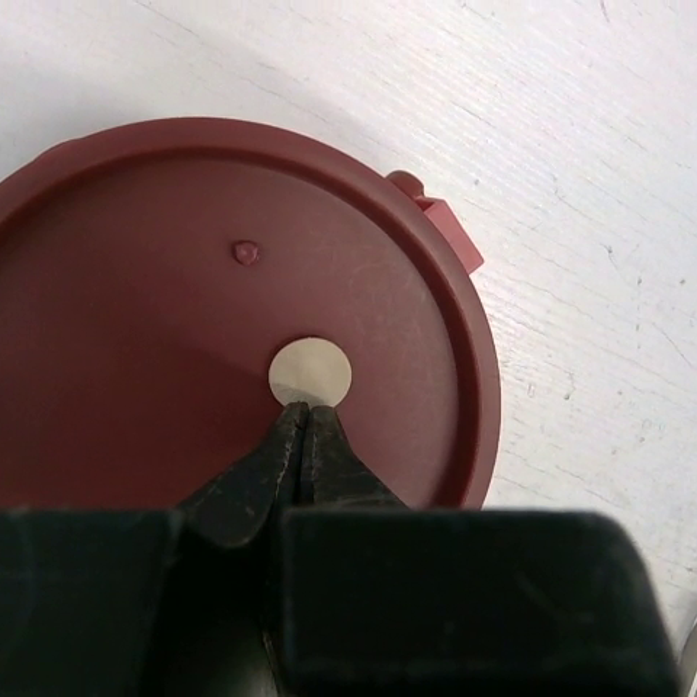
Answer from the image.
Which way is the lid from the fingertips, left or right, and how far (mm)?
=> 48 mm to the left
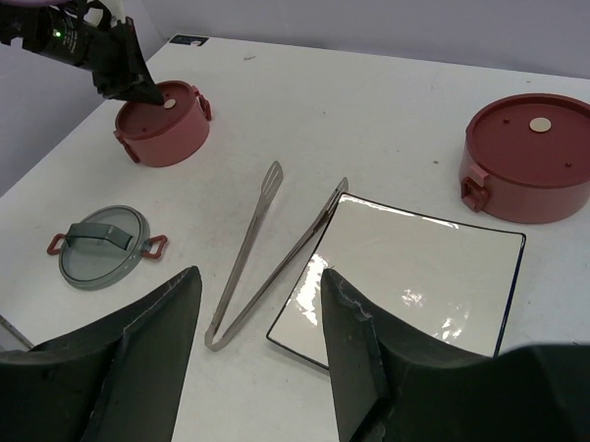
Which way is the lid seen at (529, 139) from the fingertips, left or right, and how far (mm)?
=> 291 mm to the right
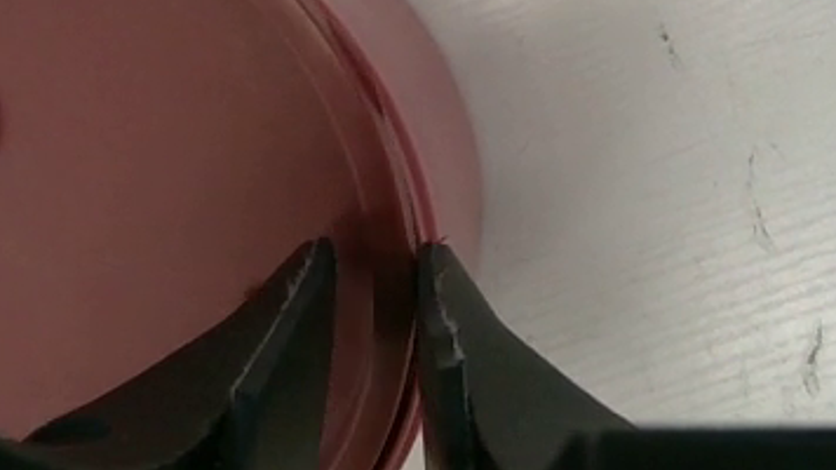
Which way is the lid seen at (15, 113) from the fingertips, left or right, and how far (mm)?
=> 60 mm to the left
